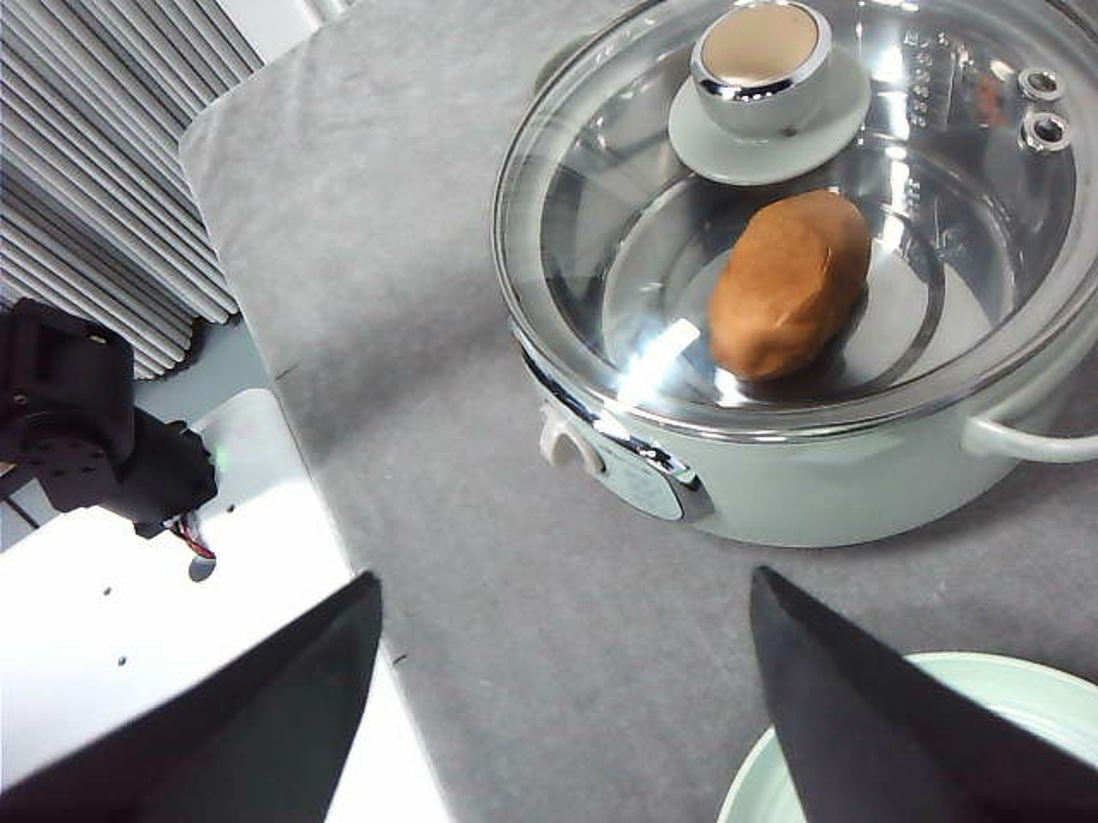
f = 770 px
Point to the potato, then give the depth in meters.
x=790, y=285, 0.320 meters
